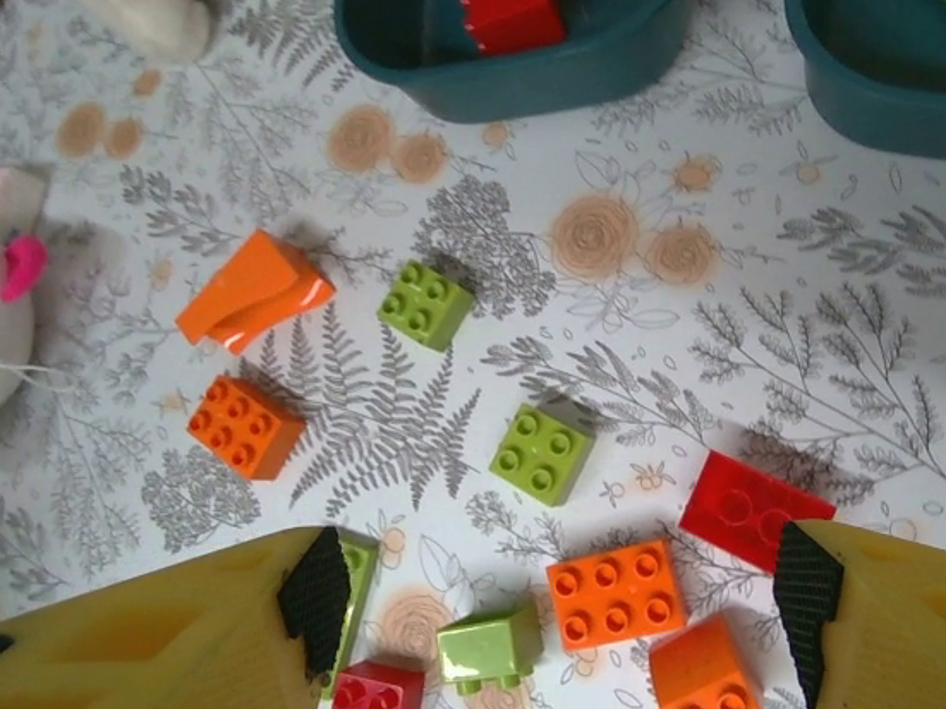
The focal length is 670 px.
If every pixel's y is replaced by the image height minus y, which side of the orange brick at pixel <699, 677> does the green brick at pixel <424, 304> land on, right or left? left
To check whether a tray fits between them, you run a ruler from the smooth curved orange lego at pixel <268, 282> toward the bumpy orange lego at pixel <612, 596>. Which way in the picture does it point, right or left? right
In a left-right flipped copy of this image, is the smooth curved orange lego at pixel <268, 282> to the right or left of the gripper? right
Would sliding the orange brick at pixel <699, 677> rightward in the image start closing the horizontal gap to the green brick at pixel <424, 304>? no
